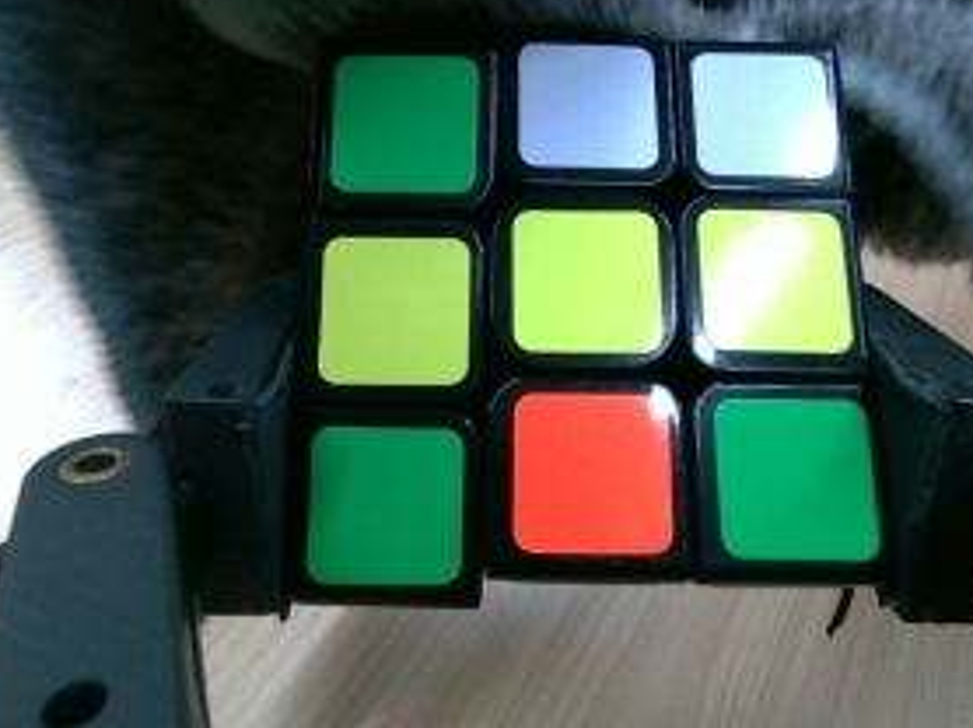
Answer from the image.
Width-wise, the colour puzzle cube seen at (x=579, y=341) comes in at 65 millimeters.
